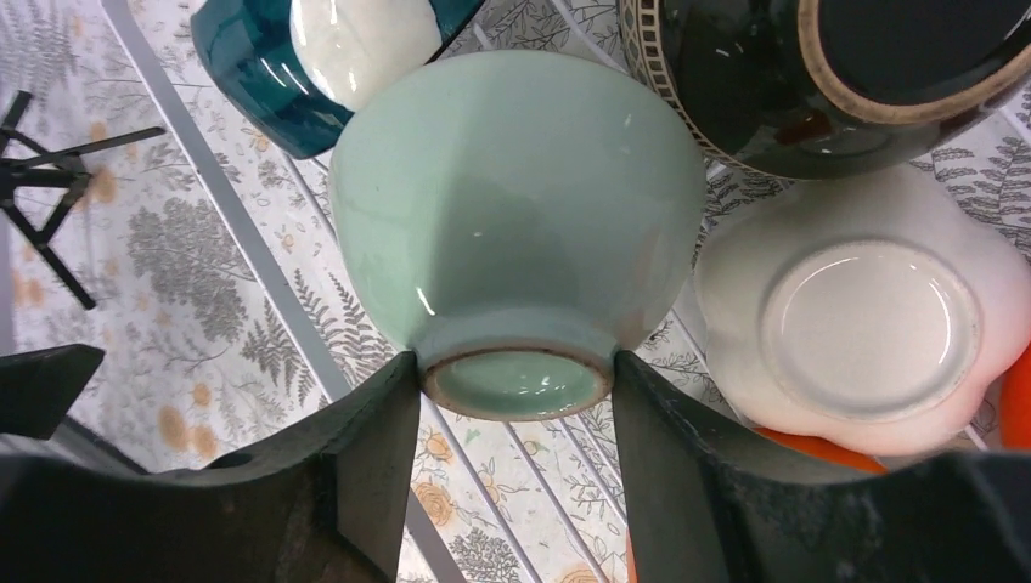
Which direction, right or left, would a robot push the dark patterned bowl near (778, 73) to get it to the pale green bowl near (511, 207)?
Left
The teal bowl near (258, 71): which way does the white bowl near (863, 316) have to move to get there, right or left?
Left
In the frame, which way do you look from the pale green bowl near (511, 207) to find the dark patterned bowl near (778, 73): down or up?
Up
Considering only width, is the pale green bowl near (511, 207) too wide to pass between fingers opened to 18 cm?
No
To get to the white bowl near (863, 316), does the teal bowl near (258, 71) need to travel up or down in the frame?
Down
